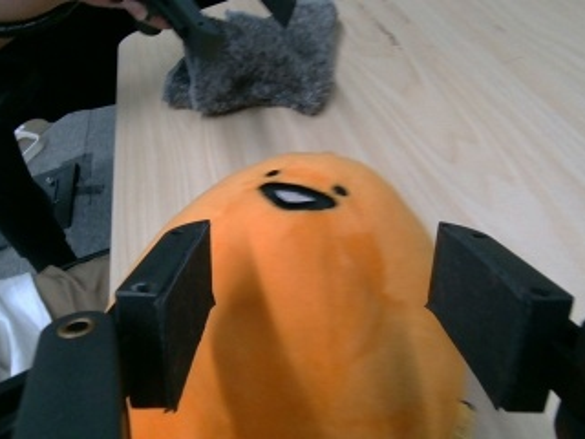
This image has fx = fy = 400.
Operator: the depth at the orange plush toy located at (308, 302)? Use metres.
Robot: 0.092
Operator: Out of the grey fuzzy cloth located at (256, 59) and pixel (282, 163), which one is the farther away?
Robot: grey fuzzy cloth located at (256, 59)
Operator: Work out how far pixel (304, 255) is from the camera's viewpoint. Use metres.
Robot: 0.097
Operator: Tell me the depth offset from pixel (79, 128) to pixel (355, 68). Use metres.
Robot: -1.245
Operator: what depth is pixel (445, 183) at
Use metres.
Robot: 0.252
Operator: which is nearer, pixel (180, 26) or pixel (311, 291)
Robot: pixel (311, 291)
